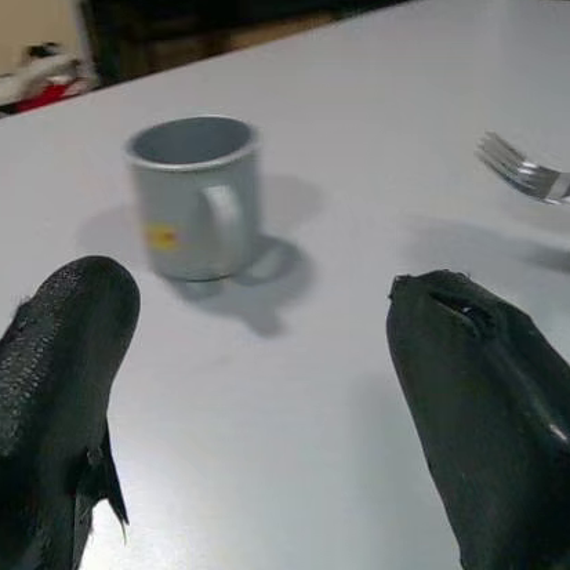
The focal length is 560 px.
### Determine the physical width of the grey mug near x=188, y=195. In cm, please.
7.2cm or so.

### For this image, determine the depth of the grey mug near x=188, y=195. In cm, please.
Close to 30.4cm.

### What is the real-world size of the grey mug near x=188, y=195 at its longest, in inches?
I'd say 4.3in.

